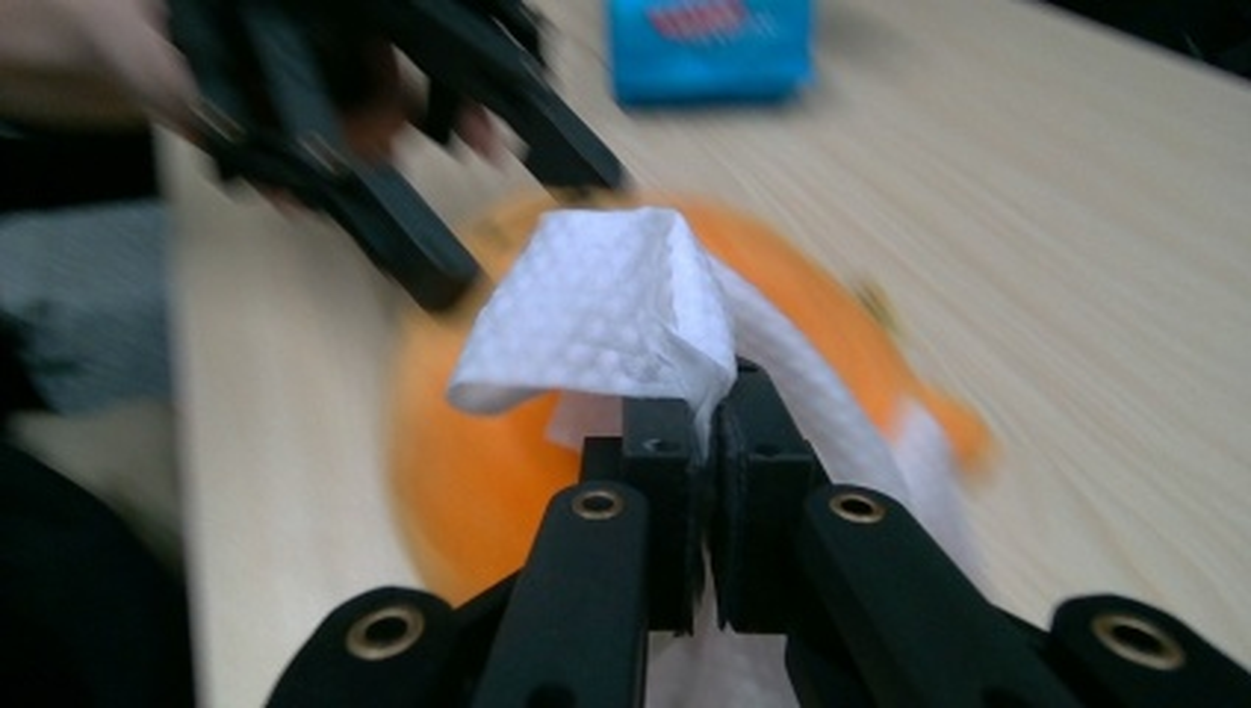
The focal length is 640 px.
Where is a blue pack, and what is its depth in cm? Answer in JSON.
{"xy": [700, 51], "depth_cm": 34.6}
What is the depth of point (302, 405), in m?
0.230
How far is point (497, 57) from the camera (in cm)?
17.8
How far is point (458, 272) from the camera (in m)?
0.142
